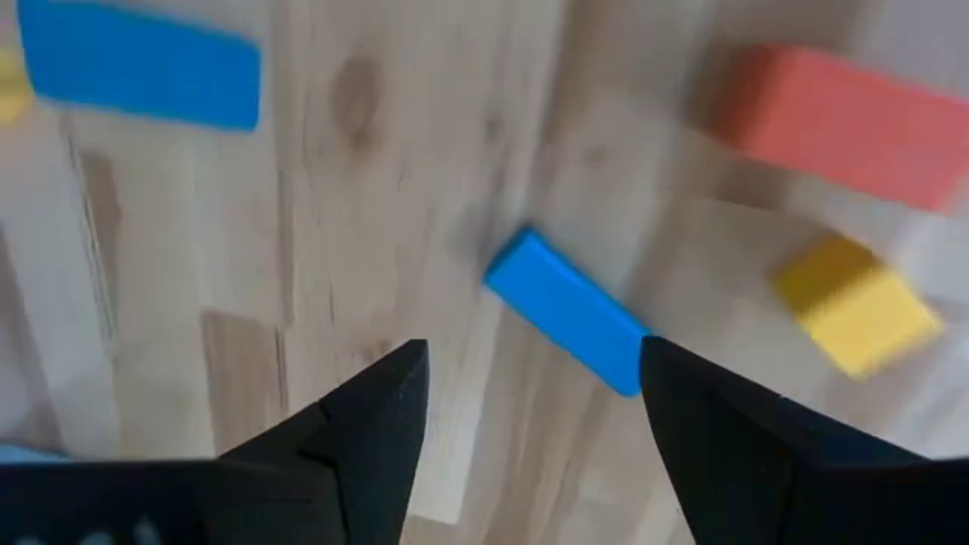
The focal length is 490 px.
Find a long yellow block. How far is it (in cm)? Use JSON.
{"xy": [863, 315], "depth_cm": 15.2}
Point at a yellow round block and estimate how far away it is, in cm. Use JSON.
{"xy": [15, 96], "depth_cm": 18.0}
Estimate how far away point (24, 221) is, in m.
0.210
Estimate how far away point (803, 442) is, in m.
0.061
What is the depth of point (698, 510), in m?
0.082
